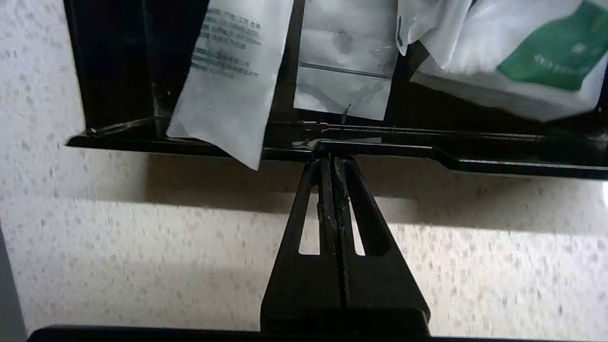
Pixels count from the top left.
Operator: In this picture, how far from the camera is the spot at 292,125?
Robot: 5.4 in.
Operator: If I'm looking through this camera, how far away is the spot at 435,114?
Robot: 5.2 in.
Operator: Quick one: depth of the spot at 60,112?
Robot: 6.3 in.
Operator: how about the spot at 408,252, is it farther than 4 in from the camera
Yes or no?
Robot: Yes.
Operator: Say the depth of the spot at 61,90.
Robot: 6.1 in.
